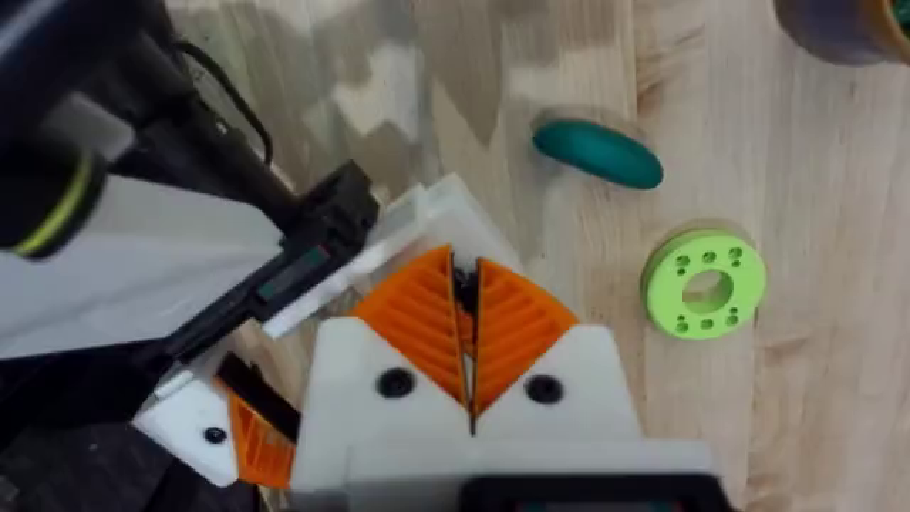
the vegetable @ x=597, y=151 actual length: 9.0 centimetres
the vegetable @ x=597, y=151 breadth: 3.2 centimetres
